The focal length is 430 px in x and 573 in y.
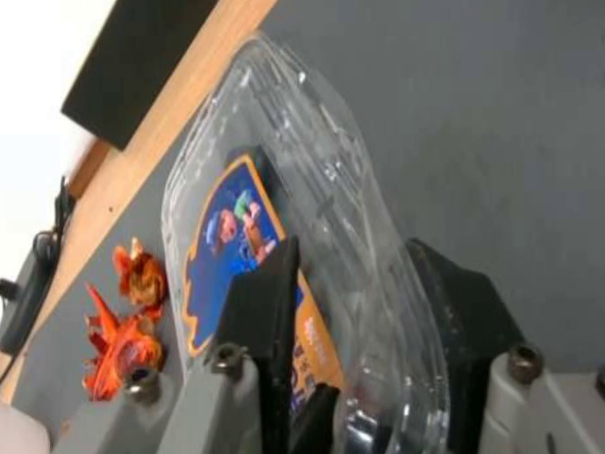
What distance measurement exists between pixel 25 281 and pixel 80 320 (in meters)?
0.27

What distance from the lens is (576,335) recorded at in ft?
0.34

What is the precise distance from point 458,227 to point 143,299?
213 mm

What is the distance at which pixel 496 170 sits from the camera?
13.6 centimetres

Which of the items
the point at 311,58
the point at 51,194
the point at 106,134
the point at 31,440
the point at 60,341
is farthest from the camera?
the point at 51,194

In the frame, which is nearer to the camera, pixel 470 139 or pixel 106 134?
pixel 470 139

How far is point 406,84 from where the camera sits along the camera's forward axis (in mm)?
184

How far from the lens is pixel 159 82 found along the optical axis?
0.51 m

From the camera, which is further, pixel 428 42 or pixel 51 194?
pixel 51 194

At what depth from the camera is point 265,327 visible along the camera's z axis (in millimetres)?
87

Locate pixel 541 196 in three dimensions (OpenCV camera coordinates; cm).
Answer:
(7.0, -0.7, 12.2)

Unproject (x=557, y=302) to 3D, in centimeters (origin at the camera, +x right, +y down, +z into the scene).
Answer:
(6.7, 1.5, 10.8)

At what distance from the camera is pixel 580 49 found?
5.07 inches

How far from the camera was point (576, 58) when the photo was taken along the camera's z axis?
0.423 feet

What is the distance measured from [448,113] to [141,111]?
0.45 meters

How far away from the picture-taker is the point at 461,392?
7.8 centimetres

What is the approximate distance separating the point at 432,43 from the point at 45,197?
2.510ft

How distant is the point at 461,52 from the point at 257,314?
0.12 metres

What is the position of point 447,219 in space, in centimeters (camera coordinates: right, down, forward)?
(4.9, -0.2, 14.4)

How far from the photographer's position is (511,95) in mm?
142

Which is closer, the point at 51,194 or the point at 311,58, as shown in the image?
the point at 311,58

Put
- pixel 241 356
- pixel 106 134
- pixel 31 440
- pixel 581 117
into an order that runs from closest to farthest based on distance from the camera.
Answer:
1. pixel 241 356
2. pixel 581 117
3. pixel 31 440
4. pixel 106 134

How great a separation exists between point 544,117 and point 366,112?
76mm
